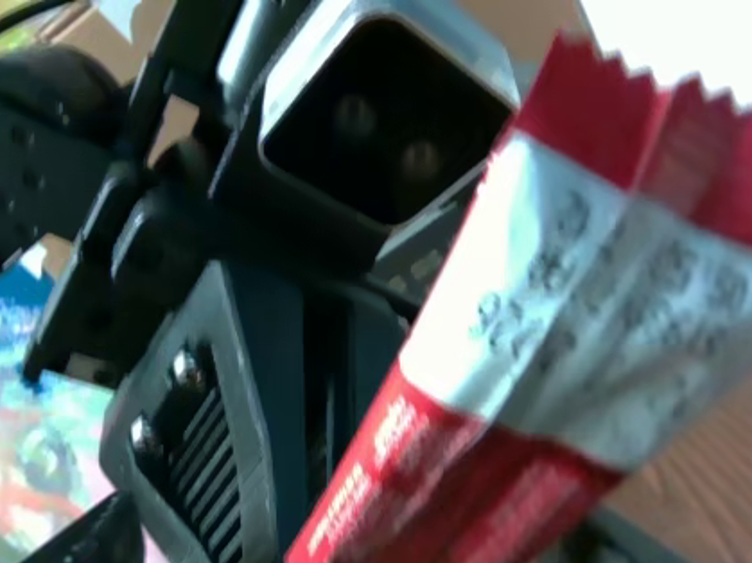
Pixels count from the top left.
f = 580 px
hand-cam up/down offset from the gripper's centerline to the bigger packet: 2 in up
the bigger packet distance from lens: 2 in
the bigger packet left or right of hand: right
